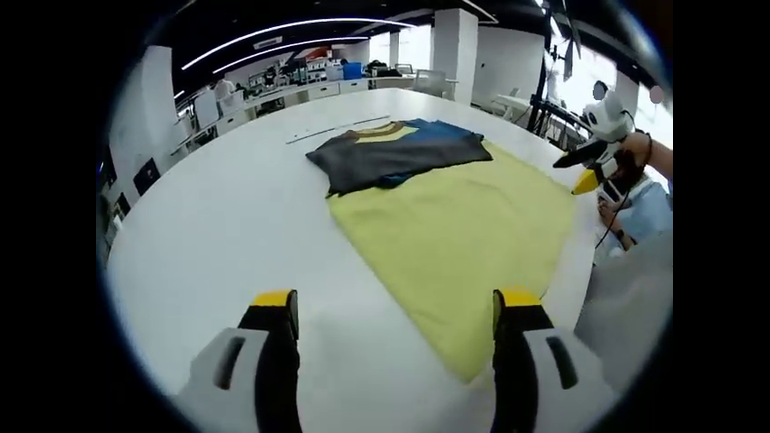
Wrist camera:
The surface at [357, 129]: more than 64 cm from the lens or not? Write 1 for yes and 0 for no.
0
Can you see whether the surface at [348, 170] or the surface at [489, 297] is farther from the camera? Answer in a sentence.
Out of the surface at [348, 170] and the surface at [489, 297], the one further from the camera is the surface at [348, 170].
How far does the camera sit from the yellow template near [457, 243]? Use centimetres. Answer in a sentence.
The photo places the yellow template near [457, 243] at a depth of 18.2 cm.
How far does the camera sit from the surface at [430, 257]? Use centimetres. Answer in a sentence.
From where the picture was taken, the surface at [430, 257] is about 17.0 cm away.
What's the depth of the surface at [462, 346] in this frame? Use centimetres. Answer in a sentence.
Seen from the camera, the surface at [462, 346] lies at a depth of 10.9 cm.
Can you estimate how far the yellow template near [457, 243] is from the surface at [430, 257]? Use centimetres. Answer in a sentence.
The surface at [430, 257] and the yellow template near [457, 243] are 3.4 cm apart.
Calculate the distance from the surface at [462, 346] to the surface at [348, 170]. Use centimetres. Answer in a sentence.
In the real scene, the surface at [462, 346] and the surface at [348, 170] are separated by 25.2 cm, point to point.
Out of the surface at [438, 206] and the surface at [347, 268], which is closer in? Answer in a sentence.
Comparing the surface at [438, 206] with the surface at [347, 268], the nearer to the camera is the surface at [347, 268].
